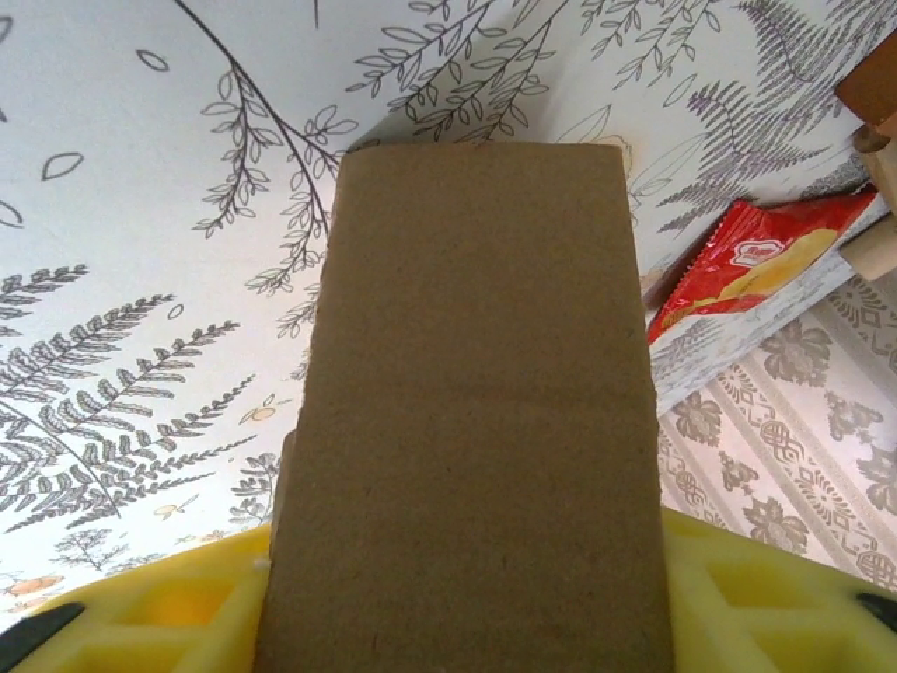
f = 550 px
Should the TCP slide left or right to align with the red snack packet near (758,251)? right
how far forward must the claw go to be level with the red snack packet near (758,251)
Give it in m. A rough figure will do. 0.14 m
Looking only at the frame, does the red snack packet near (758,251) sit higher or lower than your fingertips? higher
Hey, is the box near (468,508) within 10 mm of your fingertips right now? no
